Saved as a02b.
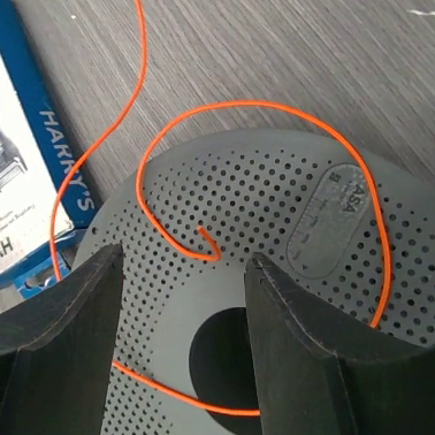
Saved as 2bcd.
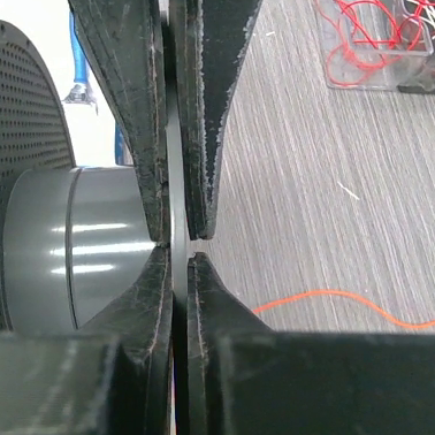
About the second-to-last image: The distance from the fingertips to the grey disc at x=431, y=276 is 0.083 meters.
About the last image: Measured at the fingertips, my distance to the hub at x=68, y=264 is 0.045 meters.
